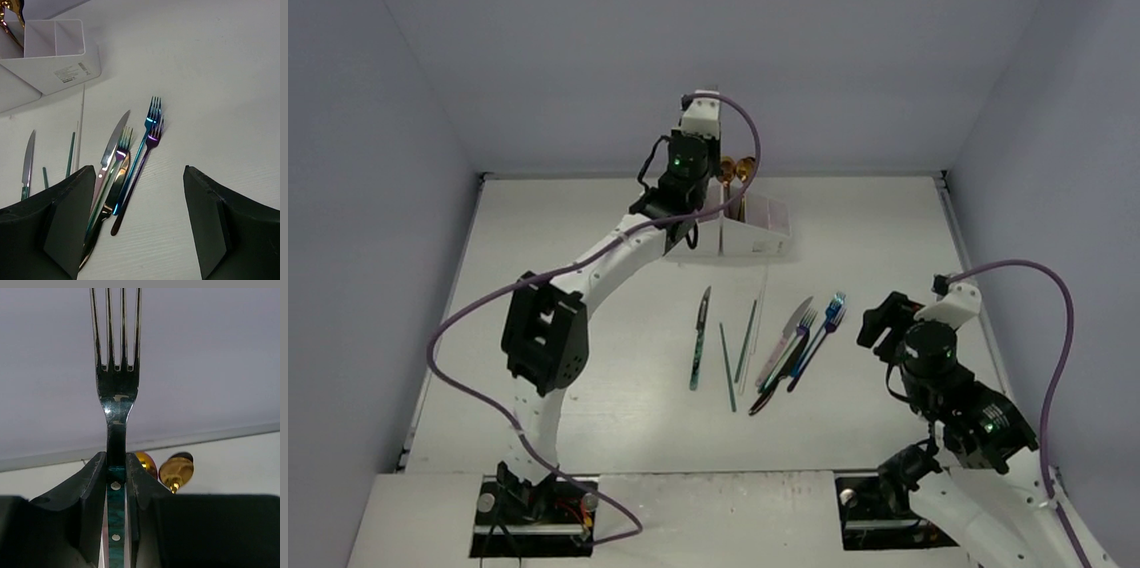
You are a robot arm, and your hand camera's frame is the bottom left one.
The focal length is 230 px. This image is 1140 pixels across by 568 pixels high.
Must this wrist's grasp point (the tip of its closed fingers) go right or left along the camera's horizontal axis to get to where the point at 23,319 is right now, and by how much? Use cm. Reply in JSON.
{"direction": "left", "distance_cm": 12.2}

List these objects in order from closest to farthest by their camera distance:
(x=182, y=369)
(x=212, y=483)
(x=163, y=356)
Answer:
(x=163, y=356)
(x=182, y=369)
(x=212, y=483)

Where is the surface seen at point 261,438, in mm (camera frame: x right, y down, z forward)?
(274, 23, 534)

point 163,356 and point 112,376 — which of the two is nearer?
point 112,376

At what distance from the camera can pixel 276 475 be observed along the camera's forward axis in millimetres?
474

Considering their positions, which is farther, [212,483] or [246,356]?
[212,483]

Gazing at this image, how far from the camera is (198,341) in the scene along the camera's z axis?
34.2 centimetres

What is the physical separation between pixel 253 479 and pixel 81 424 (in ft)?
1.165

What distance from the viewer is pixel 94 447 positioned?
1.600 ft

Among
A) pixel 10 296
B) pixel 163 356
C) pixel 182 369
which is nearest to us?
pixel 10 296

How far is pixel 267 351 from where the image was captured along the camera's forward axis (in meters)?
0.387

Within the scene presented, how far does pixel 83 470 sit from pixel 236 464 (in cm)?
44.3

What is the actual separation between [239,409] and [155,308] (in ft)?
1.012

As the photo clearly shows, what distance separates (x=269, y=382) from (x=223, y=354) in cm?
14.3

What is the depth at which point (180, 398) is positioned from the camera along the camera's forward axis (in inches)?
17.04

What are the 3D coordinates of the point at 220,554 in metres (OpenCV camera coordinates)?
(0.010, 0.016, 0.029)

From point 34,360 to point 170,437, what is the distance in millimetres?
325

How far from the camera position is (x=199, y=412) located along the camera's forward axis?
18.81 inches

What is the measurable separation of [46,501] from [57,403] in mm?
332

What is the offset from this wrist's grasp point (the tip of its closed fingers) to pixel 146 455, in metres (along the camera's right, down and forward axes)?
(0.024, 0.015, 0.143)

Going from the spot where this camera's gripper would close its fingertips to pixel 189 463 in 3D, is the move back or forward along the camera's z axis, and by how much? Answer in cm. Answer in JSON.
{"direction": "forward", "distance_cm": 11.3}

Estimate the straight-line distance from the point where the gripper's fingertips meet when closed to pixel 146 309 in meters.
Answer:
0.218

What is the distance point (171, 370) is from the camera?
37.5 centimetres

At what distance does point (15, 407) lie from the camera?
0.360 meters

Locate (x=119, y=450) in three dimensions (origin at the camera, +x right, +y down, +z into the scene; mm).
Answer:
(-12, 13, 130)

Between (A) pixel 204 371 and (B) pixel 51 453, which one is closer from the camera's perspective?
(A) pixel 204 371

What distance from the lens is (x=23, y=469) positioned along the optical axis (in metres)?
0.441
